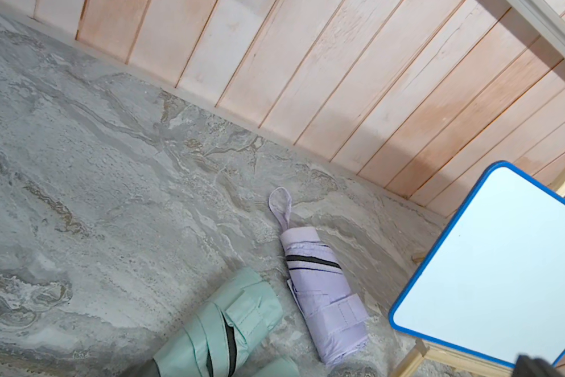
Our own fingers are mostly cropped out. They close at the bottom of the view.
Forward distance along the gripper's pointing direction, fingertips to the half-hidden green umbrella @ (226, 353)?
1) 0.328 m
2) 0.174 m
2
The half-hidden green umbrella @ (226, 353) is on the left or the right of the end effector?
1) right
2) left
2
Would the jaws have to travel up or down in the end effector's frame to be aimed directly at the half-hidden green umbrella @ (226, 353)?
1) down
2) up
1
